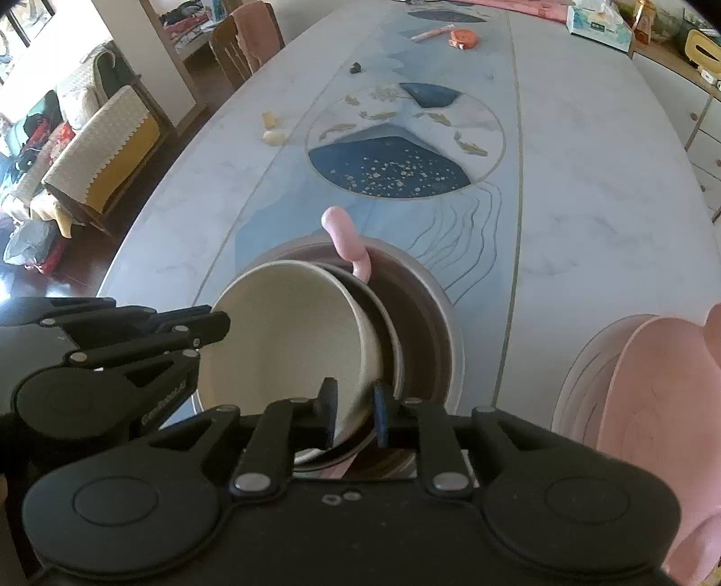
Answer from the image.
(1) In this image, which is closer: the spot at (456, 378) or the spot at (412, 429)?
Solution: The spot at (412, 429).
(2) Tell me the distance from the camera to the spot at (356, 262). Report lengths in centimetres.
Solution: ~21.4cm.
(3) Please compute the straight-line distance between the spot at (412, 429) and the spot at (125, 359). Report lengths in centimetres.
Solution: ~11.3cm.
